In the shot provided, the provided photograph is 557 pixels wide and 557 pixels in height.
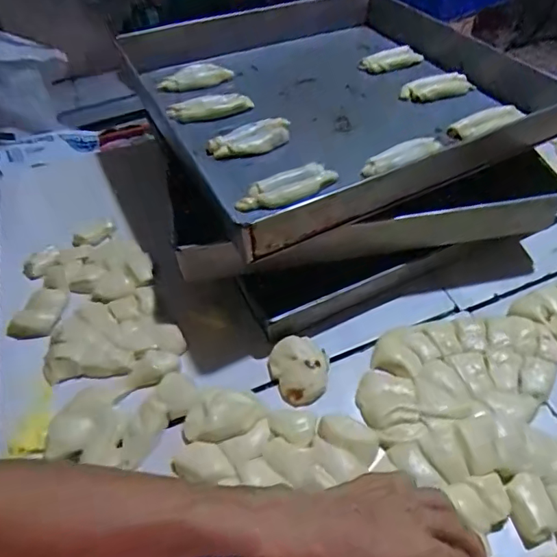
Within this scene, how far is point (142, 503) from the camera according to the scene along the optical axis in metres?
0.331

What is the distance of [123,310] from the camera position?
0.563 metres

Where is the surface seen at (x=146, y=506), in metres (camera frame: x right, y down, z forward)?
(-0.085, 0.146, 0.331)

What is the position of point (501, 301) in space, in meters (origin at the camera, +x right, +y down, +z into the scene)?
(0.263, 0.026, 0.562)

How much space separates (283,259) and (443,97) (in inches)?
14.08

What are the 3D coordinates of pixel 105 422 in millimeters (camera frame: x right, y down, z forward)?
(-164, 135, 480)

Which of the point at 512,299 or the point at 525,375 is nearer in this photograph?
the point at 525,375

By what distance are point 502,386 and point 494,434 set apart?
5.0 centimetres

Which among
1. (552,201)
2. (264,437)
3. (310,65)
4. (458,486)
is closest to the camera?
(458,486)

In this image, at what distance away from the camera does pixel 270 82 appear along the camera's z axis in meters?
0.758

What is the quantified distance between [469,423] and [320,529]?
0.643ft

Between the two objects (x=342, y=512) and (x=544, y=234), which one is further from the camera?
(x=544, y=234)

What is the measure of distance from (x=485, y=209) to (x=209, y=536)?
0.411 m

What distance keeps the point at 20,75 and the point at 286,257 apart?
160.3cm

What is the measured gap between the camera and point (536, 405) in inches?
18.29

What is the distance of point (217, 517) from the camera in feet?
1.089

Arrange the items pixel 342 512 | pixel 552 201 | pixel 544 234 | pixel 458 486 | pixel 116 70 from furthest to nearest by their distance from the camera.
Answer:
pixel 116 70 → pixel 544 234 → pixel 552 201 → pixel 458 486 → pixel 342 512

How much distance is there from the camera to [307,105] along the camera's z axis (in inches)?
24.87

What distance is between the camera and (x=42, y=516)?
31.5 centimetres

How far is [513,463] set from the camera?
1.418 ft

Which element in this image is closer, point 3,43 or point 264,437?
point 264,437

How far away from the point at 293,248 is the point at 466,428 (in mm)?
242

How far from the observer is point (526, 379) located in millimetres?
478
